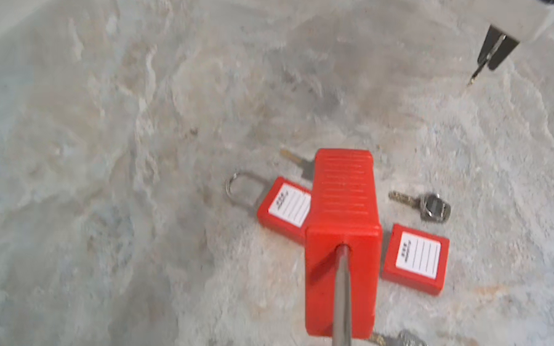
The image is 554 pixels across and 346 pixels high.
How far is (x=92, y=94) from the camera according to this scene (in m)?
0.461

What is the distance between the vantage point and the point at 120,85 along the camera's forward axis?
1.522 ft

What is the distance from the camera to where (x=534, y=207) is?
1.099ft

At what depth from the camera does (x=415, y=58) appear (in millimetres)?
434

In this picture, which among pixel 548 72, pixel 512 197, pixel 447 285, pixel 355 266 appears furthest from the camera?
pixel 548 72

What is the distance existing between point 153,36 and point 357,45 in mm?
239

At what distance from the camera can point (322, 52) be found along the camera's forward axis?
0.454m

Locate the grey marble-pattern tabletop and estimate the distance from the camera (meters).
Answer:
(46,198), 0.403 meters

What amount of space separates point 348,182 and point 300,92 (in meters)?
0.315

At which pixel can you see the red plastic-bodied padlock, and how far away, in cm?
(343, 237), 10.6 cm

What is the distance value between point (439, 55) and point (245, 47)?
219 millimetres

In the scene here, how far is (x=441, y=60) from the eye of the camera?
1.405 ft

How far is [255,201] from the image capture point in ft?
1.224

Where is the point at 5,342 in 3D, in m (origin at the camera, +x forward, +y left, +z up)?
(0.344, 0.197, -0.115)

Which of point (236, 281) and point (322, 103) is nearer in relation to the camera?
point (236, 281)

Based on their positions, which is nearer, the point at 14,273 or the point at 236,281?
the point at 236,281

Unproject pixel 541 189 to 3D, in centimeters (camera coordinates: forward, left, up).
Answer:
(34.1, -23.7, -1.5)

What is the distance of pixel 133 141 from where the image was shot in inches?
16.67

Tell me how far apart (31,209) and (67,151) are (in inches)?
2.31
